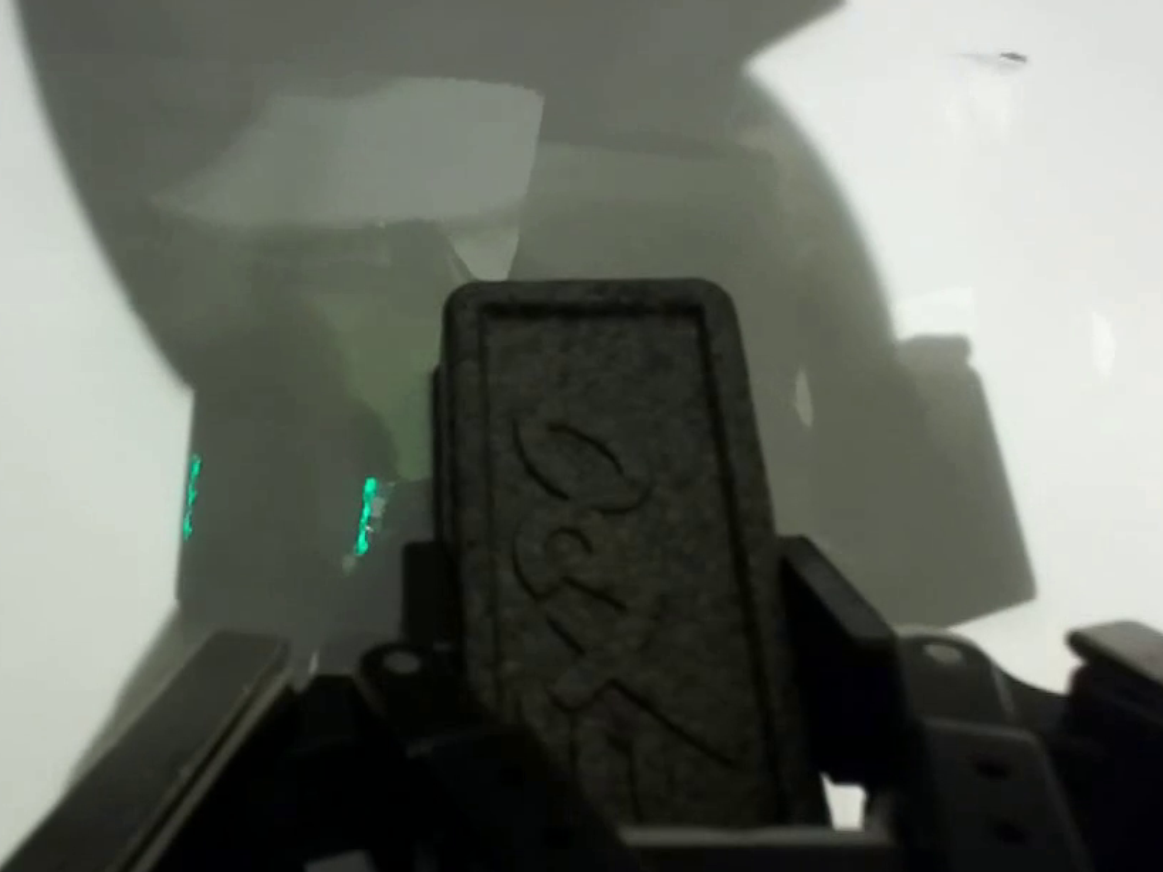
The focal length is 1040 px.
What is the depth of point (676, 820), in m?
0.140
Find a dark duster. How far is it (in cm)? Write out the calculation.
Position in the image: (605, 455)
Endpoints: (455, 585), (774, 530)
Span in pixels = √((774 - 455)² + (585 - 530)²) = 324 px
Real span ≈ 4.9 cm
Distance = focal length · real span / span in pixels = 1040 · 4.9 / 324 = 15.7 cm
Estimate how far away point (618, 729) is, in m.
0.144
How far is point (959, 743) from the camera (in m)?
0.100
